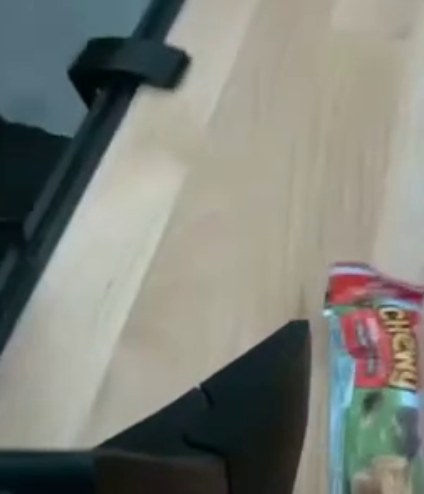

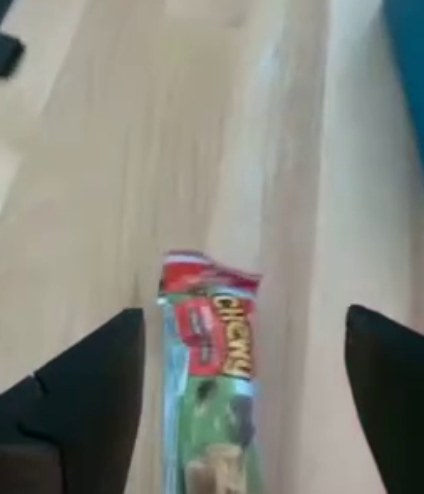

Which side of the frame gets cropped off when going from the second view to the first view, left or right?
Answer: Right
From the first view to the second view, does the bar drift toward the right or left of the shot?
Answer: Left
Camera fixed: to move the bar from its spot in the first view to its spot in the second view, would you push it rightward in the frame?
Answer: No
